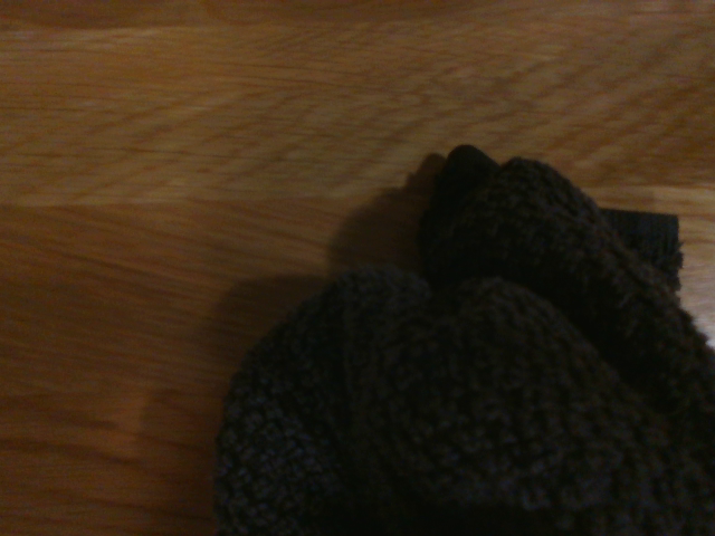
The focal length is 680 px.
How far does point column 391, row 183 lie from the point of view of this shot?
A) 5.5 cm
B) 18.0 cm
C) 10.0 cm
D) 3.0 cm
B
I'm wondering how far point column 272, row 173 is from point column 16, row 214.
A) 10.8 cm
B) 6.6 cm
B
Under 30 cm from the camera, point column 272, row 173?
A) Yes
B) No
A
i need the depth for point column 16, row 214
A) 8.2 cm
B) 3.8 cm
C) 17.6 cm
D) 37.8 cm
C
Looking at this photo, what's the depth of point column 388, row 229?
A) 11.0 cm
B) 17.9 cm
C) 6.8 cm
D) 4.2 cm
B
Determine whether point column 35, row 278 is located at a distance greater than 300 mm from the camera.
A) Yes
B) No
B
